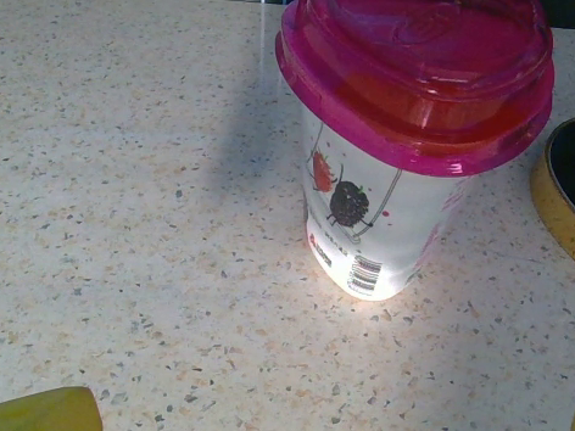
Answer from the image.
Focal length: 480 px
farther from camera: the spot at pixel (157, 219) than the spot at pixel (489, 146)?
yes

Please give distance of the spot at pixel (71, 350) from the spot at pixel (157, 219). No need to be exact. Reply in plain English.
They're about 7cm apart.

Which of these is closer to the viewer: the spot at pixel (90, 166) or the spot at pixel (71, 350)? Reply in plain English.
Going with the spot at pixel (71, 350).

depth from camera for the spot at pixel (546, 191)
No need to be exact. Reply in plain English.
The spot at pixel (546, 191) sits about 25cm away.

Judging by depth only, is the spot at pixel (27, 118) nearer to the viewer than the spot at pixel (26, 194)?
no

